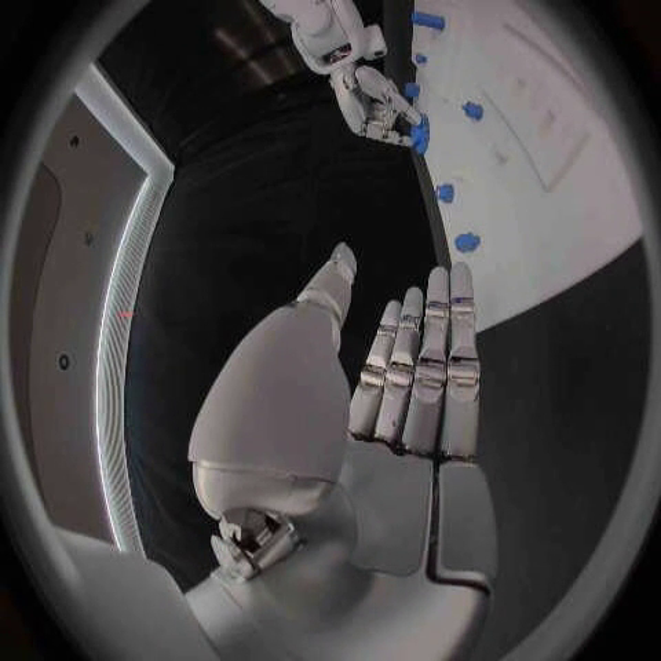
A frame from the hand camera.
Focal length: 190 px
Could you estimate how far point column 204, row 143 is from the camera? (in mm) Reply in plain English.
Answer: From the lens, point column 204, row 143 is about 1081 mm away.
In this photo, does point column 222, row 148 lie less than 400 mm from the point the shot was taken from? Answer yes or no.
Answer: no
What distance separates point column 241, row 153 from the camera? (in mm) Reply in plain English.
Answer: The z-distance from the camera to point column 241, row 153 is 994 mm.
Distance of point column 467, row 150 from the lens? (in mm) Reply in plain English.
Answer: The depth at point column 467, row 150 is 140 mm.
